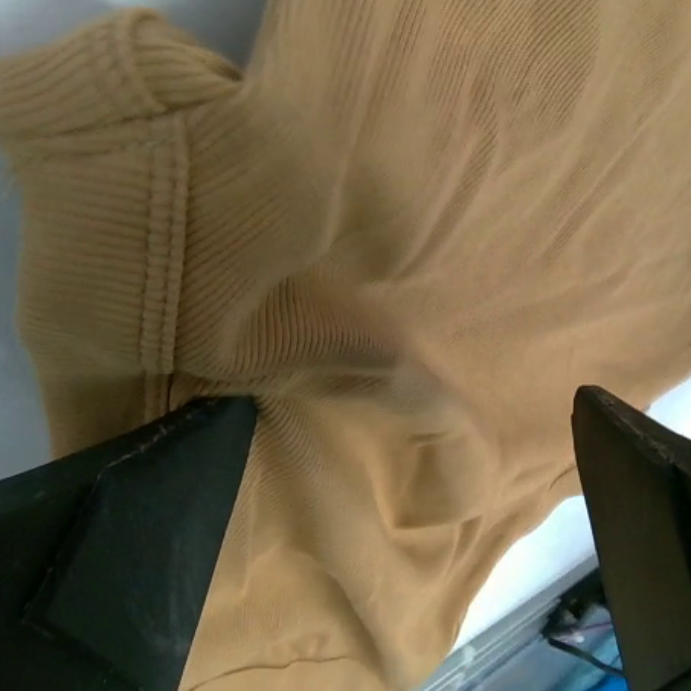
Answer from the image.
To line up with the ribbed cloth @ x=488, y=186, the gripper must shift right.
The depth of the ribbed cloth @ x=488, y=186 is 16.6 centimetres.
